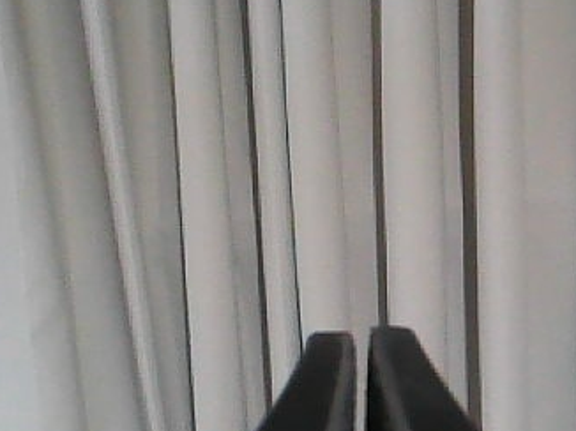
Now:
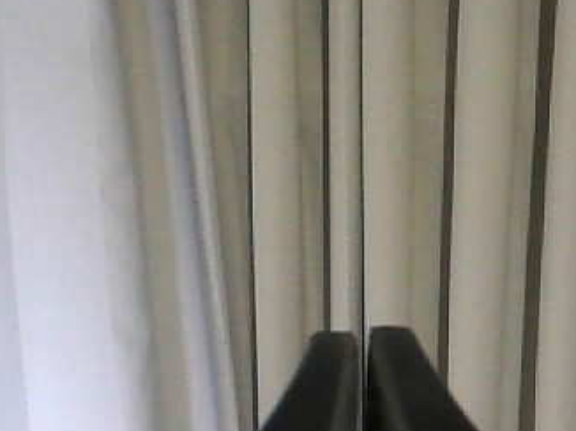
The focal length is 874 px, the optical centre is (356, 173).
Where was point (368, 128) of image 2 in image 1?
[301, 249]
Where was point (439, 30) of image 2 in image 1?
[364, 149]
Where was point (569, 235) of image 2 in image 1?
[505, 340]
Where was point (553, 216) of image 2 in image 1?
[488, 322]
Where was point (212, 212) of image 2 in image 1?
[150, 344]
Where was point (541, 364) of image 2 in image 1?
out of view
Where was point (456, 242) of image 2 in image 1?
hidden
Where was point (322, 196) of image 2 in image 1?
[260, 318]
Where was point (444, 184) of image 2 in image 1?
[380, 296]
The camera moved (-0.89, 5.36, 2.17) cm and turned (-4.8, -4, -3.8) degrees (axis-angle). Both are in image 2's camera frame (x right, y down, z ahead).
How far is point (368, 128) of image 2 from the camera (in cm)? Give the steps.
In image 1: (301, 249)
Lens distortion: small
With the camera's turn undone = (301, 249) rotated by (4.8, 4, 3.8) degrees = (360, 174)
Disparity in y = 174 - 128 = 46 px
Pixels from centre = 174 - 173 = 1 px
Depth = (focal length * move down - pixels from centre * move ahead) / disparity = (874 * 5.36 - 1 * 2.17) / 46 = (4684.64 - 2.17) / 46 = 4682.47 / 46 = 101.8 cm
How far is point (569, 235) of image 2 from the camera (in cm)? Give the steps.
In image 1: (505, 340)
Lens distortion: small
With the camera's turn undone = (505, 340) rotated by (4.8, 4, 3.8) degrees = (557, 278)
Disparity in y = 278 - 235 = 43 px
Pixels from centre = 278 - 173 = 105 px
Depth = (focal length * move down - pixels from centre * move ahead) / disparity = (874 * 5.36 - 105 * 2.17) / 43 = (4684.64 - 227.85) / 43 = 4456.79 / 43 = 103.6 cm
